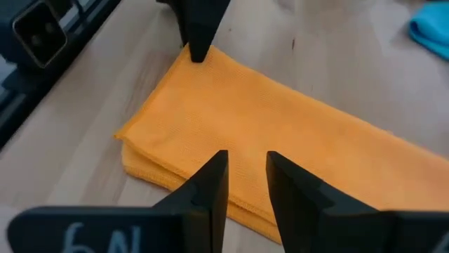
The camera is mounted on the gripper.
Q1. The towel at x=217, y=107, left or right of the fingertips, and how much?
A1. Left: 0.7 inches

Q2. What forward advance puts the fingertips level with the towel at x=217, y=107?
1: 4.8 inches
2: 8.8 inches
A2. 1

